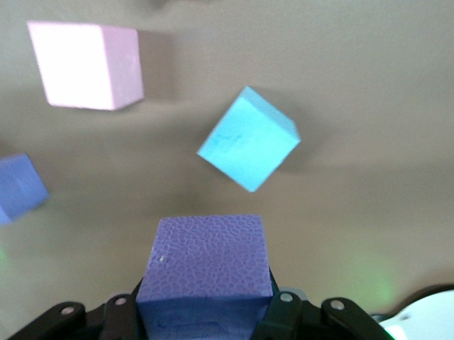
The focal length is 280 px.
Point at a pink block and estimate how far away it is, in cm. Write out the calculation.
Position in the image: (89, 61)
Edge pixels: (83, 107), (87, 24)
Span in the image = √((87 - 83)² + (107 - 24)²) = 83 px
Actual span ≈ 6.3 cm
Distance from the camera = focal length × actual span / span in the image = 280 × 6.3 / 83 = 21.3 cm
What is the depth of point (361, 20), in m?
0.22
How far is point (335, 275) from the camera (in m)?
0.34
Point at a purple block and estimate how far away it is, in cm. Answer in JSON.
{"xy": [206, 288], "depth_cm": 10.9}
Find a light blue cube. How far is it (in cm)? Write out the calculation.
Position in the image: (254, 136)
Edge pixels: (221, 119), (280, 164)
Span in the image = √((280 - 221)² + (164 - 119)²) = 74 px
Actual span ≈ 5.9 cm
Distance from the camera = focal length × actual span / span in the image = 280 × 5.9 / 74 = 22.3 cm
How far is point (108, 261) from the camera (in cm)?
38.4
